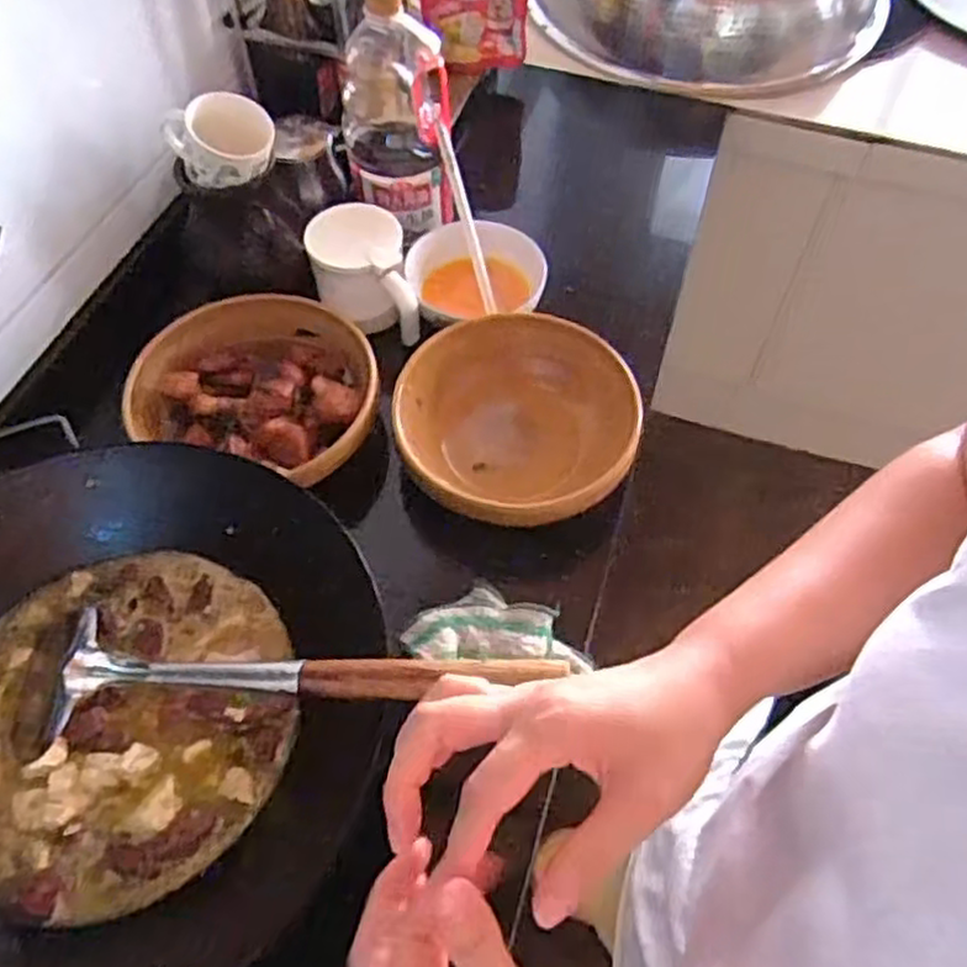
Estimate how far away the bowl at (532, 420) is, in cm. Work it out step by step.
Opposite edges: (390, 416), (643, 416)
True size ≈ 24.3 cm
Size in the image = 643 − 390 = 253 px
Focal length ≈ 820 px
Depth = focal length × true size ÷ size in the image = 820 × 24.3 ÷ 253 = 78.8 cm
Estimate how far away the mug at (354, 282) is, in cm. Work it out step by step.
Opposite edges: (347, 202), (376, 334)
True size ≈ 14.2 cm
Size in the image = √((376 − 347)² + (334 − 202)²) = 135 px
Depth = focal length × true size ÷ size in the image = 820 × 14.2 ÷ 135 = 86.3 cm
